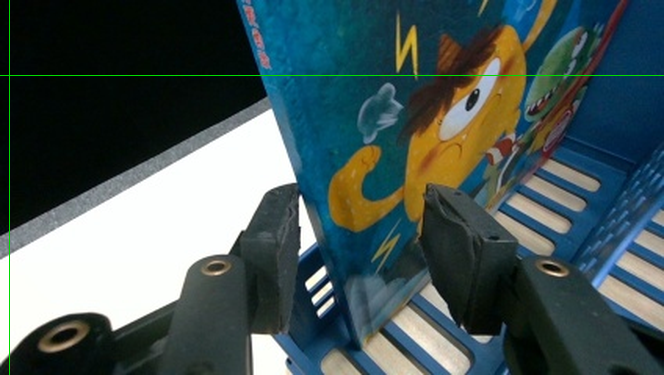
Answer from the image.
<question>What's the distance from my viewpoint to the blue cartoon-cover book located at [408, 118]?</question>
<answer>Approx. 87 mm.</answer>
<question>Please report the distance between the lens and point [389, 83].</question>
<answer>Approx. 76 mm.</answer>
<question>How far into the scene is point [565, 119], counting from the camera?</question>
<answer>Approx. 236 mm.</answer>
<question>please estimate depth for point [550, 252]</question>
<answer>Approx. 216 mm.</answer>
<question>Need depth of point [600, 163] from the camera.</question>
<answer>Approx. 256 mm.</answer>
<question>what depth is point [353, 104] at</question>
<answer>Approx. 72 mm.</answer>
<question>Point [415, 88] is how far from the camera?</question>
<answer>Approx. 83 mm.</answer>
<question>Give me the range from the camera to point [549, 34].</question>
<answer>Approx. 140 mm.</answer>
